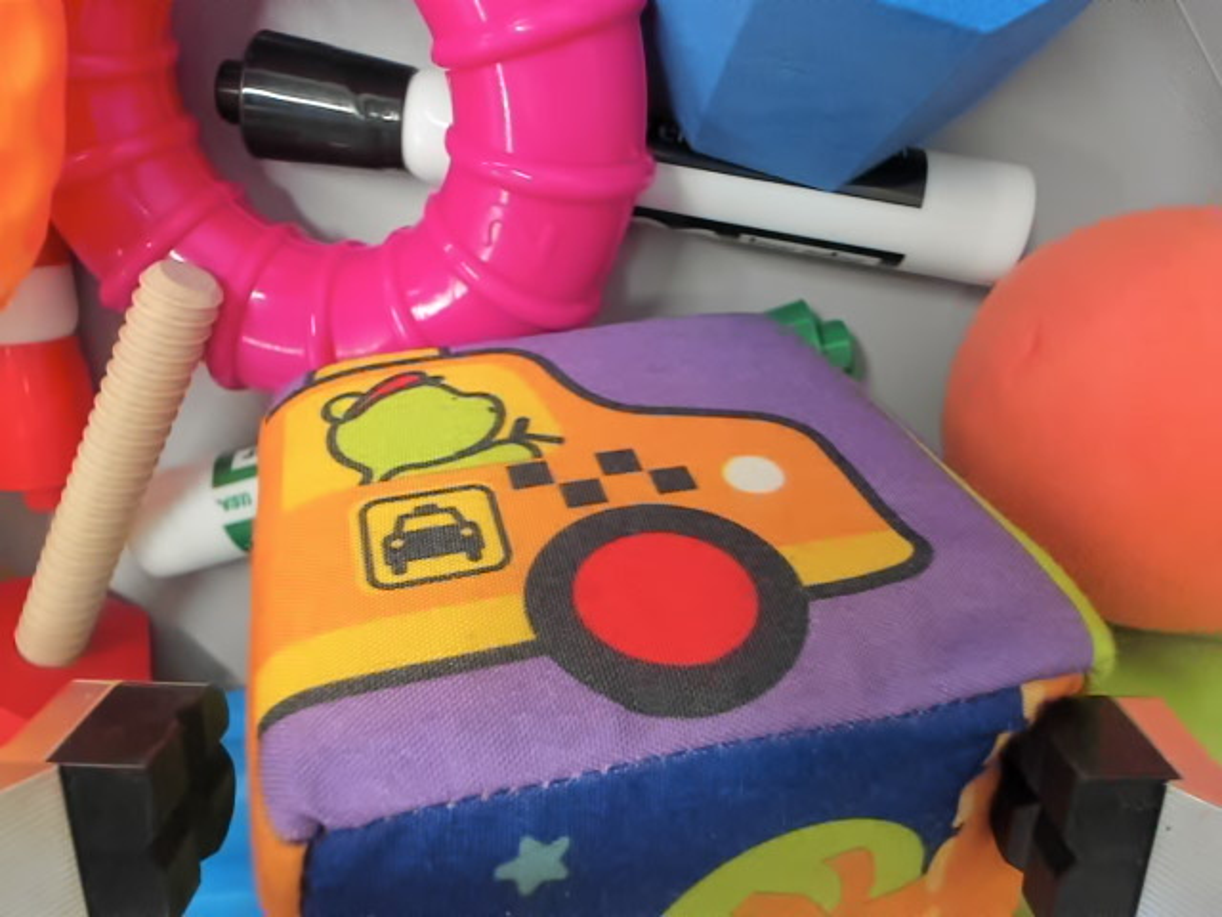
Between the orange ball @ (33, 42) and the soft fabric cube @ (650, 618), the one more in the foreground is the soft fabric cube.
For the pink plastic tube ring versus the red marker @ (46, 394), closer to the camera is the pink plastic tube ring.
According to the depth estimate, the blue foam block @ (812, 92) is 11.5 cm from the camera.
